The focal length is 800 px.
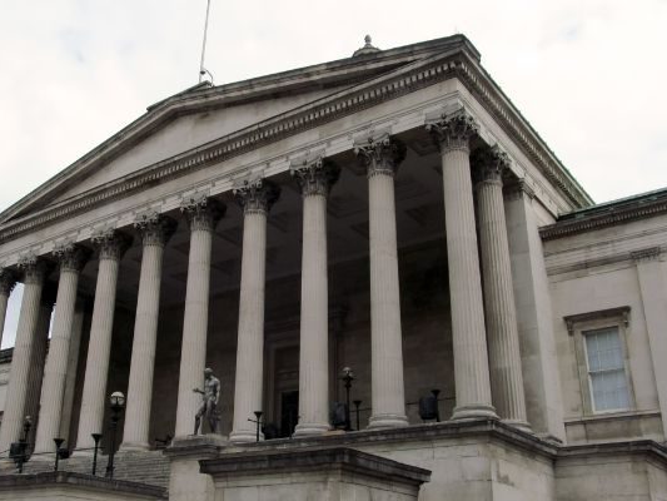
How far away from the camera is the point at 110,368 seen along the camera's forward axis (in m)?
36.2

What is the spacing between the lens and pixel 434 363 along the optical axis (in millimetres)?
29818

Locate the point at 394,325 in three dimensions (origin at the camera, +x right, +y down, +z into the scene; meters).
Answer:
(1.64, 2.00, 21.48)

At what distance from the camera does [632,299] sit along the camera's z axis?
25.1 metres

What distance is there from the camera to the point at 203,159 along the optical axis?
27999 millimetres

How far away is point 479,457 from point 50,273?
22.7 meters

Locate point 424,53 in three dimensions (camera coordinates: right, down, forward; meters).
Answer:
(2.67, -5.77, 23.49)

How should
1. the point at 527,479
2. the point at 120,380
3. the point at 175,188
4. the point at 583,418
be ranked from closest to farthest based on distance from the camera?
1. the point at 527,479
2. the point at 583,418
3. the point at 175,188
4. the point at 120,380

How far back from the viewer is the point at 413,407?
29.5 metres

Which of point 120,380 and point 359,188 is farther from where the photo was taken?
point 120,380

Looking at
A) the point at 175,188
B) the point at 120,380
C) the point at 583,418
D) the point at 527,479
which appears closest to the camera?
the point at 527,479

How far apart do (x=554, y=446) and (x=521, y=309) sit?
15.8 feet

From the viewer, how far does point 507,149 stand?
25.4 metres

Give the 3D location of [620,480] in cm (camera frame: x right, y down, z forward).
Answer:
(623, 500, 1771)

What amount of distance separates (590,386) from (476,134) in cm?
854

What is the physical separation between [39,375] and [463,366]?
19.3 meters

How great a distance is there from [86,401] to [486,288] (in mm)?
14523

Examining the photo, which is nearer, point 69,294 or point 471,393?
point 471,393

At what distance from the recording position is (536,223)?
26512 millimetres

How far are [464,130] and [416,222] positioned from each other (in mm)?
8662

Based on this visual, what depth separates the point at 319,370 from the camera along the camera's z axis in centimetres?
2226

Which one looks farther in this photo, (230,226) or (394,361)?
(230,226)

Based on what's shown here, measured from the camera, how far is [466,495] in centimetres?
1735
